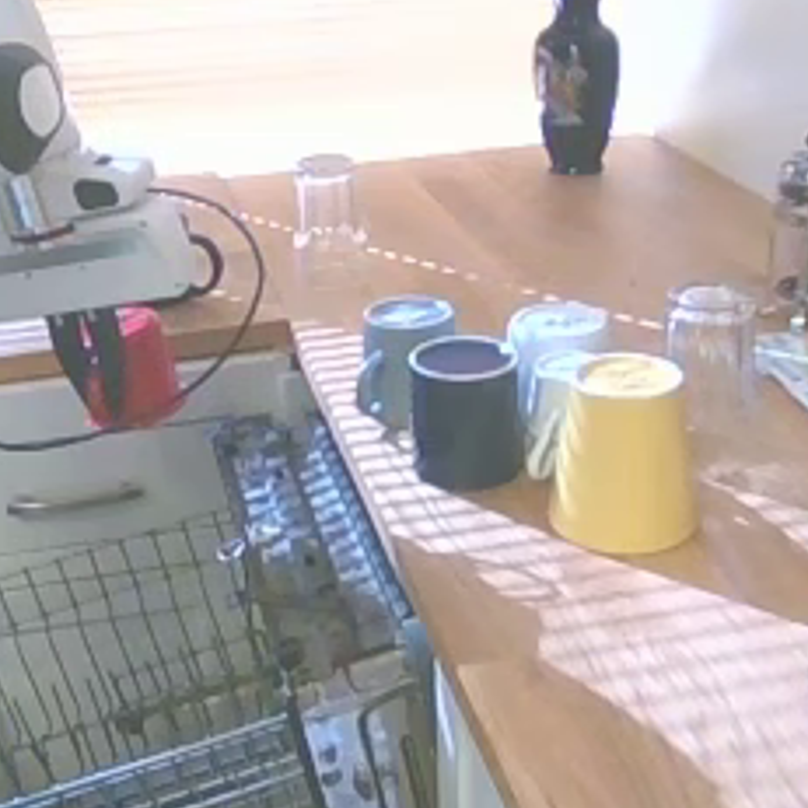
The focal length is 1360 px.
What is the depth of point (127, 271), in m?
1.028
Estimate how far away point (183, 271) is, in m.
1.030
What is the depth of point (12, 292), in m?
1.057
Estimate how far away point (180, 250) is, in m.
1.030
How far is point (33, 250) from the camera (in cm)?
103.9
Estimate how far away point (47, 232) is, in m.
1.017
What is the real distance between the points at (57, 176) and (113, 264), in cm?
8.0
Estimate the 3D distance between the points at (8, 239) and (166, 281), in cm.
12.6
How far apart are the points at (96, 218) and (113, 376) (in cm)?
14.8
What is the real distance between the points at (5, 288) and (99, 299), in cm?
7.7
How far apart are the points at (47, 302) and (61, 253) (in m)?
0.043
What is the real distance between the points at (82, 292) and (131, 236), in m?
0.065
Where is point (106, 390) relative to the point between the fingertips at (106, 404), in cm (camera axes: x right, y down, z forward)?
0.3, -1.2, -2.0
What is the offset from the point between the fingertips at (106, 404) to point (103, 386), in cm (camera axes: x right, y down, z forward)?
0.1, -1.4, -2.1
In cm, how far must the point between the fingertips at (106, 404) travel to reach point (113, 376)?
2.8
